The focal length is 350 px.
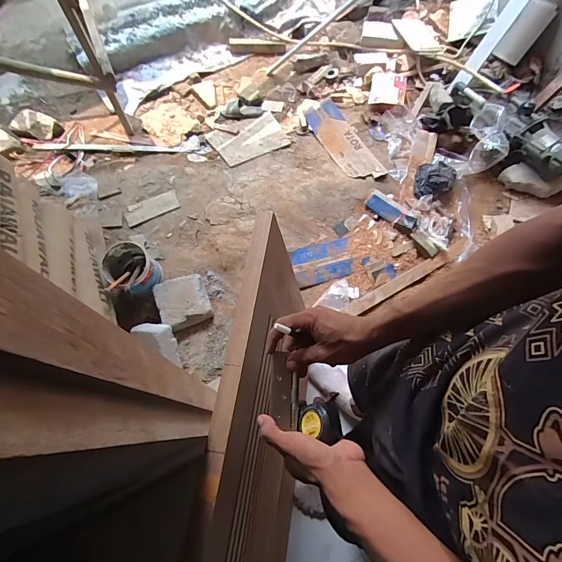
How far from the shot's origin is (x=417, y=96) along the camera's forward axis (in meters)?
1.894

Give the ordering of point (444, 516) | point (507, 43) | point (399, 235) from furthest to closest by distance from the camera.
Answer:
point (507, 43), point (399, 235), point (444, 516)

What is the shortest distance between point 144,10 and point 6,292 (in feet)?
7.383

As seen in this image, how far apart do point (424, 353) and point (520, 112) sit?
1.611m

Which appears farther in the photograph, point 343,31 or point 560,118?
point 343,31

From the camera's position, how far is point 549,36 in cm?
164.8

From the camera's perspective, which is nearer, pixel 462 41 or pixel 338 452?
pixel 338 452

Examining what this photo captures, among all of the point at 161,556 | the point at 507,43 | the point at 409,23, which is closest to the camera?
the point at 161,556

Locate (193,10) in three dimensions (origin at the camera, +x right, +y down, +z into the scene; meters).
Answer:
(-0.464, -1.445, 1.878)

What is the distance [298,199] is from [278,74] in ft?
2.947

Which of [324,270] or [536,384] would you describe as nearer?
[536,384]

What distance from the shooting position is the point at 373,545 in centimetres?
33.7

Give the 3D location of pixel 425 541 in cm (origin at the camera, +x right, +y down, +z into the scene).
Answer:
(13.7, 24.6, 33.2)

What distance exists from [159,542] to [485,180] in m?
2.002

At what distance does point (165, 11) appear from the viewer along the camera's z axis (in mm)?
1821

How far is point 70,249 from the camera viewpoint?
1192 millimetres

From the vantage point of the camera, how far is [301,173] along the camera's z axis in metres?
1.697

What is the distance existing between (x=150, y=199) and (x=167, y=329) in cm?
67.4

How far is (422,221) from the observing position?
155.2 cm

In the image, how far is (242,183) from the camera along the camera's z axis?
5.408 feet

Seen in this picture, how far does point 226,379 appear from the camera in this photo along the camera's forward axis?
55.2 centimetres

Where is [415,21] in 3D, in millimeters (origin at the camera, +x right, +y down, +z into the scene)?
(748, -1439, 1954)

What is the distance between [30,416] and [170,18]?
224.4 cm
